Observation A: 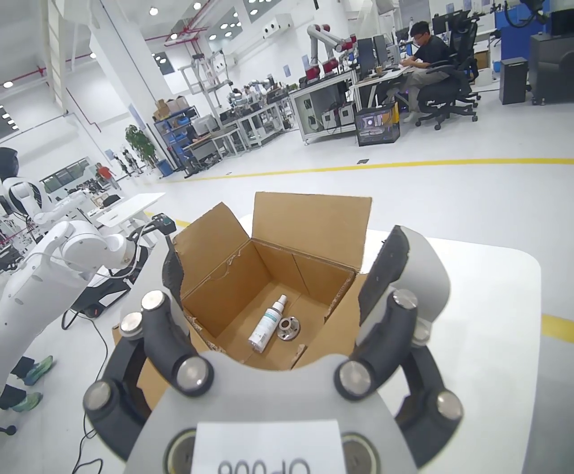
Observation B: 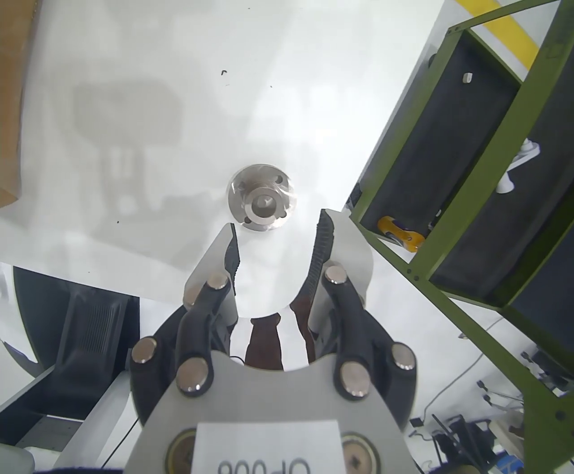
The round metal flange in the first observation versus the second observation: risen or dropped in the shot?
dropped
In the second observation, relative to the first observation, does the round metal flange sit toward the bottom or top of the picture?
top
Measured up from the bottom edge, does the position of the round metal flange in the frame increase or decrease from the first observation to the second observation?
increase
